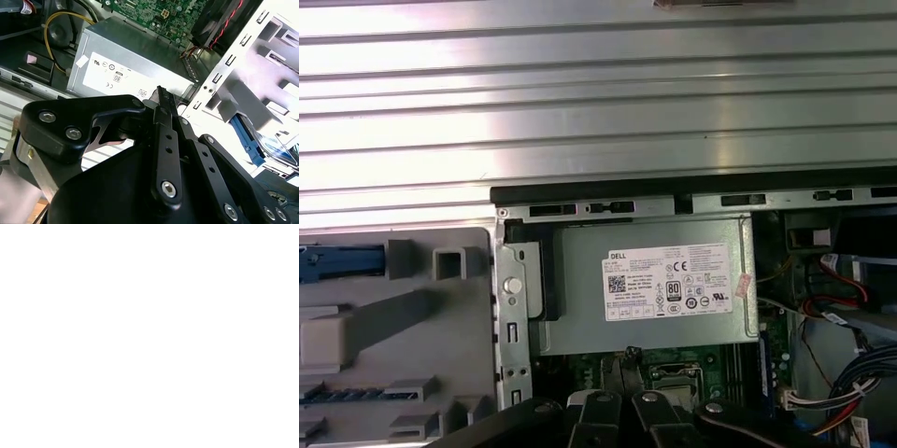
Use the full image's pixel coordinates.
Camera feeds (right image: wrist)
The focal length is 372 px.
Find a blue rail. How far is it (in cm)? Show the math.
Location: (335, 260)
Edges: (342, 247), (342, 278)
Span in pixels = 278 - 247 = 31 px
True span ~ 2.4 cm
Distance from the camera = focal length * true span / span in pixels = 372 * 2.4 / 31 = 28.8 cm
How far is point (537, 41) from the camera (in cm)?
38.4
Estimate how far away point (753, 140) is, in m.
0.39
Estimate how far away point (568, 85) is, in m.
0.39
